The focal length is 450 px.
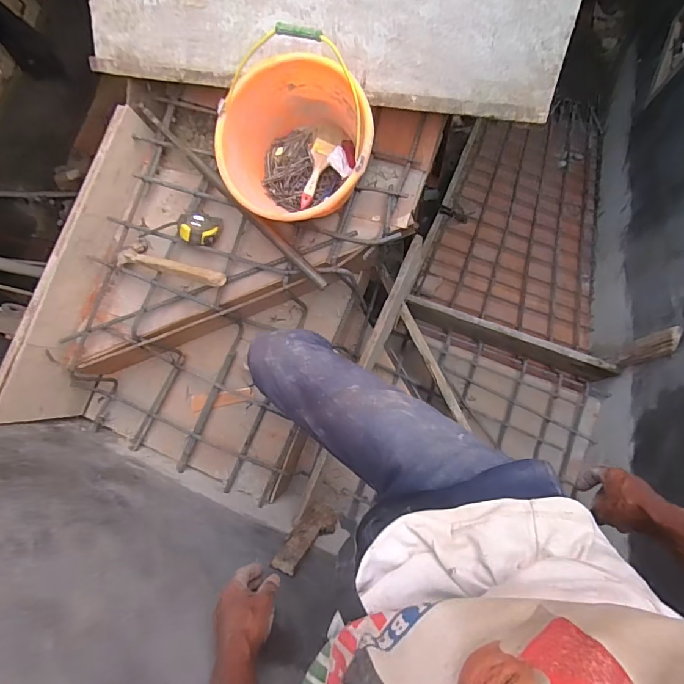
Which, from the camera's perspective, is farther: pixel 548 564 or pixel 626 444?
pixel 626 444

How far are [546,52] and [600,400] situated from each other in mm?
1057

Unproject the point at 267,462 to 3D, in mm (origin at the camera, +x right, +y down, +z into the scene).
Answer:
(-199, 322, 1196)

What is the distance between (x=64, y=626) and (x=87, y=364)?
65.3 centimetres

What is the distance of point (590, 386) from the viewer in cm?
143.7

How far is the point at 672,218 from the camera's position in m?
1.436

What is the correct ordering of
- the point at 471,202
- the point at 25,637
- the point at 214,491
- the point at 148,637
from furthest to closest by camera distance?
the point at 471,202 > the point at 214,491 > the point at 148,637 > the point at 25,637

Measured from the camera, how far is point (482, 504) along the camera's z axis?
41.8cm

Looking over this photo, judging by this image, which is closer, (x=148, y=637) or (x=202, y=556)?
(x=148, y=637)

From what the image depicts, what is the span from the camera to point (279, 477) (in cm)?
117.8

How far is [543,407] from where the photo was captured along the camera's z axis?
1440 mm

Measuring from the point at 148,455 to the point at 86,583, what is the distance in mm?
613

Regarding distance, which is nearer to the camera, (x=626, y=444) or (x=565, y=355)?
(x=626, y=444)

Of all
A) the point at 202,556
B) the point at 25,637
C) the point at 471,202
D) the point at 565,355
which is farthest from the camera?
the point at 471,202

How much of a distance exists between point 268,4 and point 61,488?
101.2 centimetres

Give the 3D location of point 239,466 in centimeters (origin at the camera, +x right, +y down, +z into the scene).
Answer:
(-27.3, 33.2, 118.8)

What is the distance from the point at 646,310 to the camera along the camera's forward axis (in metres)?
1.402

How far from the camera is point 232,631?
0.525 meters

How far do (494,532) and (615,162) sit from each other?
7.900 feet

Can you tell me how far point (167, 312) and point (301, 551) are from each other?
62.6cm

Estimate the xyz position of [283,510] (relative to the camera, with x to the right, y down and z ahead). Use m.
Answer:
(-0.154, 0.444, 1.175)

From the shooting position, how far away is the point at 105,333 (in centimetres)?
108.0

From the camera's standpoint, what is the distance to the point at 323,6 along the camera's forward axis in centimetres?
85.6
